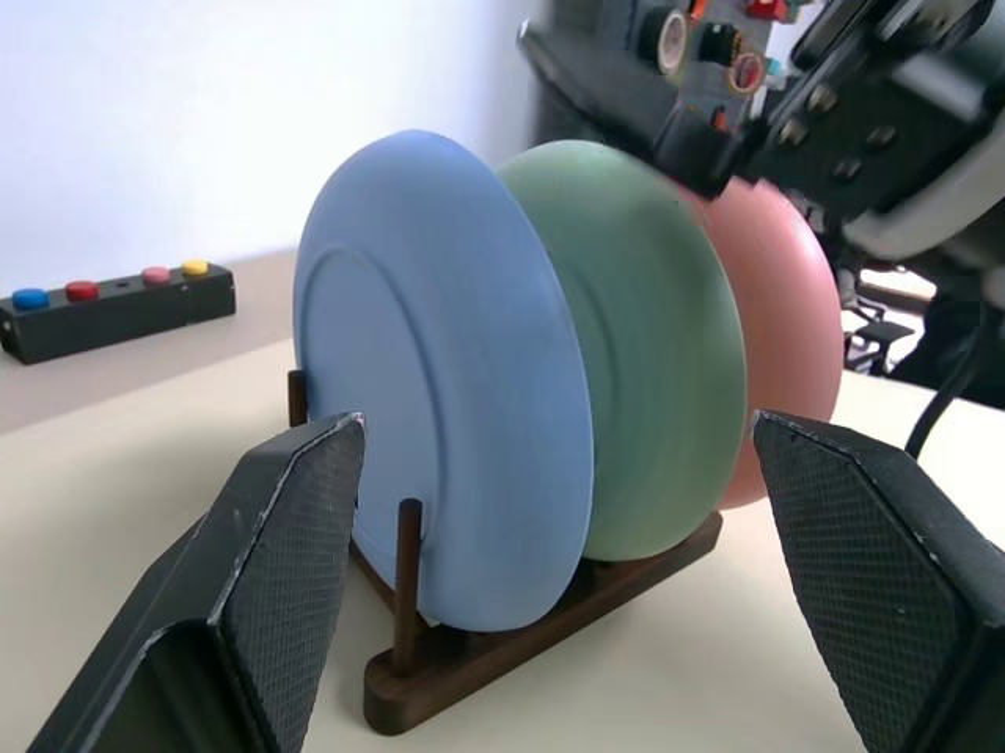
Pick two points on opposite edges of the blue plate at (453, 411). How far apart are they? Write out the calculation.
Real size ≈ 16.7 cm
Opposite edges: (381, 142), (511, 628)
Apparent size = √((511 - 381)² + (628 - 142)²) = 503 px
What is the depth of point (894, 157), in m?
0.143
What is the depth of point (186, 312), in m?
0.550
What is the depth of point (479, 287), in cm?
17.0
